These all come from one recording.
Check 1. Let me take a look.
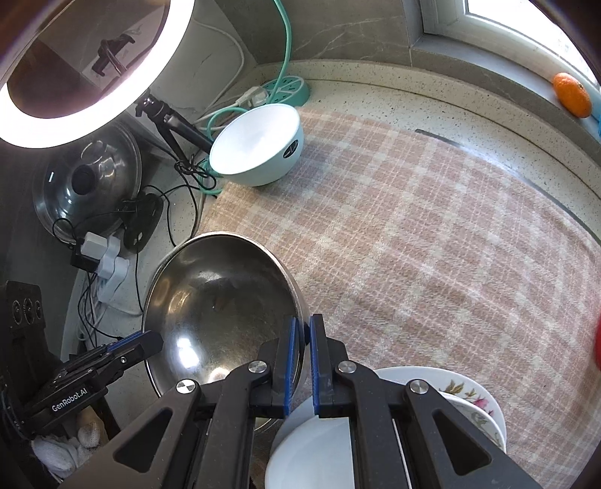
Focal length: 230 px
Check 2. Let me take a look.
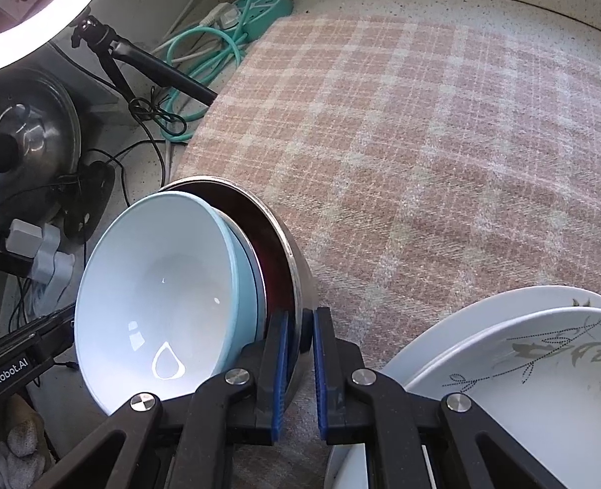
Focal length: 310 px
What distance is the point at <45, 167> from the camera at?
Approx. 15.2 inches
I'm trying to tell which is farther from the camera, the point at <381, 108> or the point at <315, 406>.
The point at <381, 108>
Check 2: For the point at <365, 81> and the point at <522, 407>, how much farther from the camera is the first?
Approx. 4.5 inches
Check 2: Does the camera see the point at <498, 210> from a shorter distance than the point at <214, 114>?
Yes
